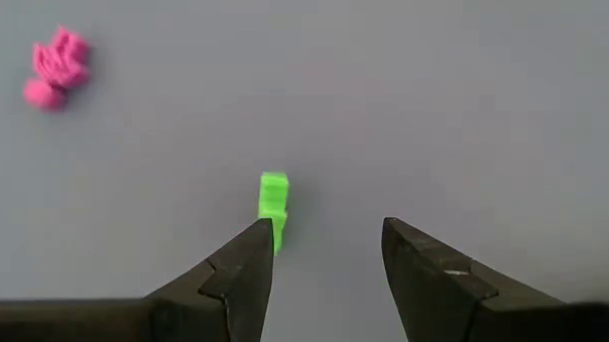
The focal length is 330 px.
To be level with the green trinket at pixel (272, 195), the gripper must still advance 2.6 cm.
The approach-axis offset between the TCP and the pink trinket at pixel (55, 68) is 4.6 cm.
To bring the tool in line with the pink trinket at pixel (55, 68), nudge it left.
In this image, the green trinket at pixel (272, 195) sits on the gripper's left.
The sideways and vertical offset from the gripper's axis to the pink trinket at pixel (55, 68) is 11.2 cm to the left and 5.2 cm up.
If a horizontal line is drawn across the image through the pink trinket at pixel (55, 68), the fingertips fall below it.
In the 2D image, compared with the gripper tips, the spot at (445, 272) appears lower.
